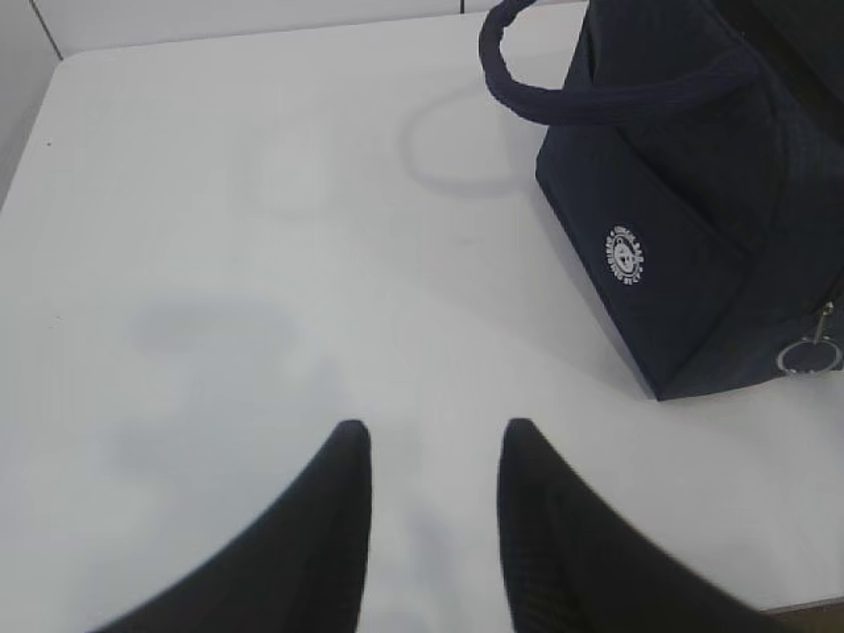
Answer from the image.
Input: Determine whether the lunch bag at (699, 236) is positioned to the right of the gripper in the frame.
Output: yes
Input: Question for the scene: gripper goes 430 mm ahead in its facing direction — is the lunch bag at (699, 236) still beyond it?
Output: no
